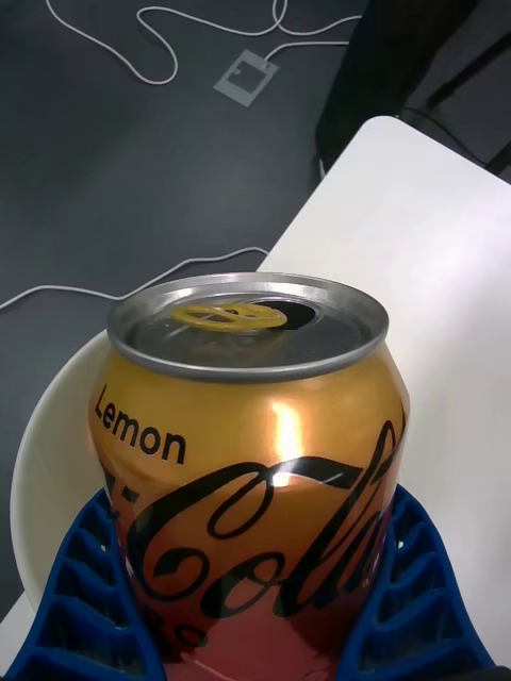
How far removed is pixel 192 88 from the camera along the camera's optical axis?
1.519 metres

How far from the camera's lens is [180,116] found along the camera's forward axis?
4.865 ft

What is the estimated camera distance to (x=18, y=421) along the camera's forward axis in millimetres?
1176

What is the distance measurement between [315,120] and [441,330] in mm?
1259

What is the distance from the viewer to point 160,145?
4.742 feet

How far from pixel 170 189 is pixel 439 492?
1255mm

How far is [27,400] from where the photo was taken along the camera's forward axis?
3.911 ft

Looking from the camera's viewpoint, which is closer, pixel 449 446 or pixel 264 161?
pixel 449 446

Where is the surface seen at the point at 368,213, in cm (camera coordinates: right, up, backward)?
(15.4, 17.4, -55.9)

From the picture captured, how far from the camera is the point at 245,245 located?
136.0 cm

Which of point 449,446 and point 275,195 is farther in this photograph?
point 275,195

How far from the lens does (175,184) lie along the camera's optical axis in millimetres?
1406

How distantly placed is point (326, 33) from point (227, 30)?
386mm

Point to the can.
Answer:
[250,426]

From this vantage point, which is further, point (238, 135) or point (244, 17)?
point (244, 17)

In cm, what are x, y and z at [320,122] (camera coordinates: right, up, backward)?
(22.6, 74.3, -140.3)

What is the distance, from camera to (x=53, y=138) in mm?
1429

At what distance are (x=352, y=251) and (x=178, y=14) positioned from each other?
163.7 cm
